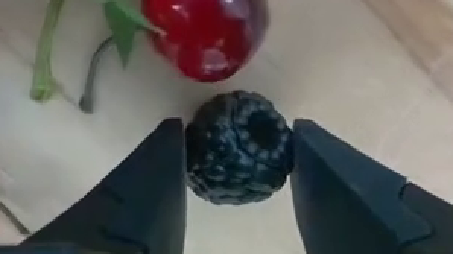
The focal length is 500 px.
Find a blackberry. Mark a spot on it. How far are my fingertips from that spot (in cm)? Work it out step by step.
Where the fingertips would meet: pixel (251, 143), depth ≈ 10.9 cm
Blackberry: pixel (237, 149), depth ≈ 10.2 cm
Forward = object depth - fingertip depth = 10.2 - 10.9 = -0.7 cm
Right of the fingertips ≈ -0.3 cm
Down from the fingertips ≈ 0.0 cm
Total distance = √(forward² + right² + down²) = √((-0.7)² + (-0.3)² + 0.0²) = 0.8 cm
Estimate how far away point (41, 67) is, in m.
0.114
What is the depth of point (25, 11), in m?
0.108
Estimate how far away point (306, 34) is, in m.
0.109
